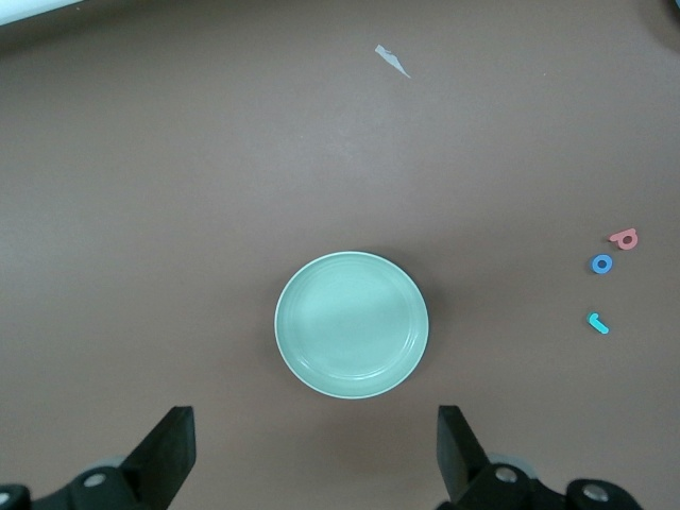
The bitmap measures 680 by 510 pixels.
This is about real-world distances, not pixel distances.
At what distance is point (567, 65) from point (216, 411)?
2.112ft

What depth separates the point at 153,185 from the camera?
0.536m

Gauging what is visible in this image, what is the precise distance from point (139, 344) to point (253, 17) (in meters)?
0.456

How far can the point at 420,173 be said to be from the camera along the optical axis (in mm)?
518

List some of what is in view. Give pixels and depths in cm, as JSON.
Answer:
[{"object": "green plate", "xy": [351, 324], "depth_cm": 54.9}, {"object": "pink-red letter", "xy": [624, 239], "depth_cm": 51.6}]

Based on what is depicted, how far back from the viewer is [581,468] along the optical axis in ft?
1.875

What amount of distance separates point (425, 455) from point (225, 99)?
1.804 ft

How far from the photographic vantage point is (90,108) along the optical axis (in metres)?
0.524

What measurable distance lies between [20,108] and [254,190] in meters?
0.321

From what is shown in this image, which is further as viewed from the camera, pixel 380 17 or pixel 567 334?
pixel 567 334

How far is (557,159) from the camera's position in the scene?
1.664 feet

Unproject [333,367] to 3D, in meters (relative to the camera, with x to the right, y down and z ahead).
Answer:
(-0.014, 0.145, 0.558)

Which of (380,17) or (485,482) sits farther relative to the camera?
(380,17)

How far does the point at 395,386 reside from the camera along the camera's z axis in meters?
0.537

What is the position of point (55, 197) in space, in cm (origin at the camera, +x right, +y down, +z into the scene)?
(-38.4, -8.4, 54.5)

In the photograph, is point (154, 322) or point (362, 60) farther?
point (154, 322)

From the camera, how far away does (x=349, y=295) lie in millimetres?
543

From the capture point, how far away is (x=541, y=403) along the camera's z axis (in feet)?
1.833
